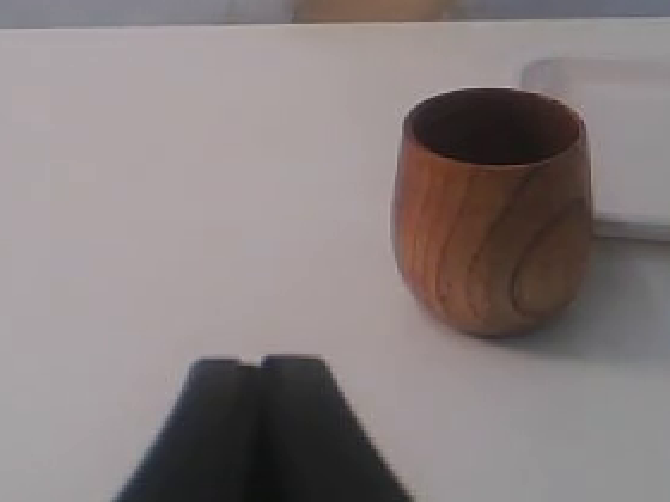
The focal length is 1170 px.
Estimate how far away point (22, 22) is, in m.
0.790
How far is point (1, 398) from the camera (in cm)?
42.7
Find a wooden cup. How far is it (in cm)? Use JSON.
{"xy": [494, 175], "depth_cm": 39.7}
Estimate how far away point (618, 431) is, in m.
0.394
